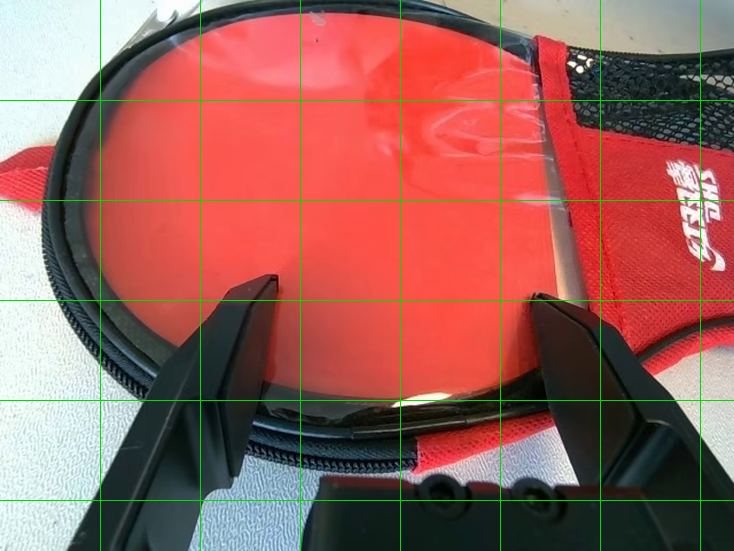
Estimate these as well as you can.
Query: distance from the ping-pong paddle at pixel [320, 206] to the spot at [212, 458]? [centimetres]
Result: 7.8
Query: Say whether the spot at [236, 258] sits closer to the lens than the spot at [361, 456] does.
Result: Nope
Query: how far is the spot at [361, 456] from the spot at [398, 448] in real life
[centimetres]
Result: 0.9
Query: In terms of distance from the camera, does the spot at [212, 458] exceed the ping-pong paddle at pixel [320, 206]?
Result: Nope
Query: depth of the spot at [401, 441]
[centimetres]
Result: 10.4
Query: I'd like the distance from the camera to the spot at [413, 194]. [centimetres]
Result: 14.0
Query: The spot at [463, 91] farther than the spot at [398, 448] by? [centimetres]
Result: 5.8
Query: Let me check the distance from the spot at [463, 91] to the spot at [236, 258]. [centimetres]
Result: 10.0
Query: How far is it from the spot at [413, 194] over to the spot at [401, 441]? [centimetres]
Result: 7.3
